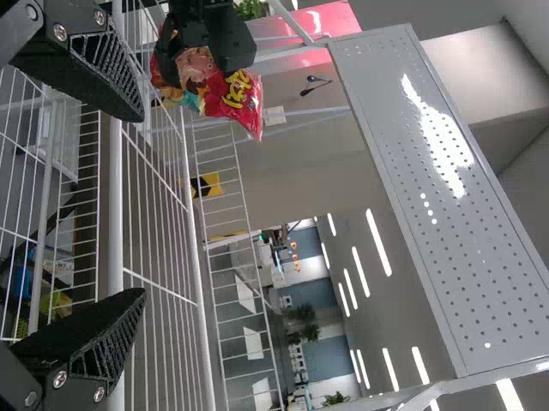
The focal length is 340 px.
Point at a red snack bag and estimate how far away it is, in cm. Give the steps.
Location: (233, 96)
Endpoints: (204, 105), (262, 105)
Span in pixels = 262 − 204 = 58 px
True span ≈ 10.9 cm
Distance = focal length × true span ÷ span in pixels = 340 × 10.9 ÷ 58 = 63.9 cm
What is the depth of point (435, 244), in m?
0.54
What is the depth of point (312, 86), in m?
2.01
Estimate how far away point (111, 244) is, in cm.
31.0
